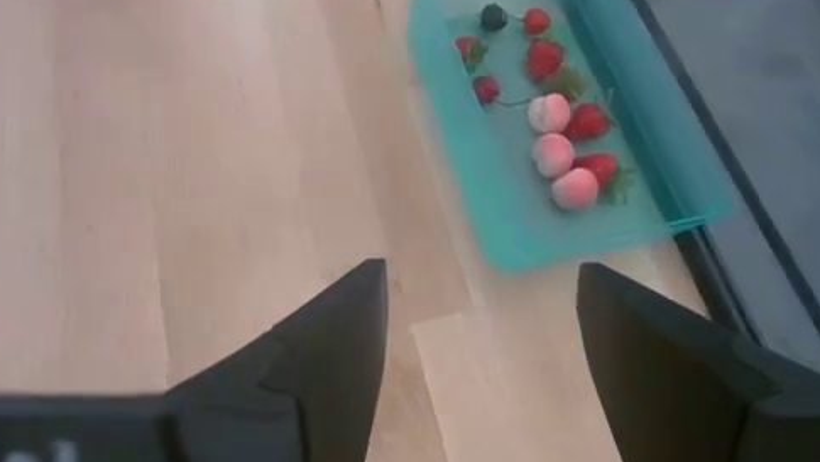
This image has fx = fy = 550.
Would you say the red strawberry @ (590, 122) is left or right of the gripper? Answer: Right
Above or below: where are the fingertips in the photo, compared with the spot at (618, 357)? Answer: Above
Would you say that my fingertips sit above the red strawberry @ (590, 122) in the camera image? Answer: No
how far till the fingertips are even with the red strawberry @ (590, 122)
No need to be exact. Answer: 350 millimetres
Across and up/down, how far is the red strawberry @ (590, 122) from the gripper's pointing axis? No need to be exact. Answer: 117 millimetres right, 40 millimetres down
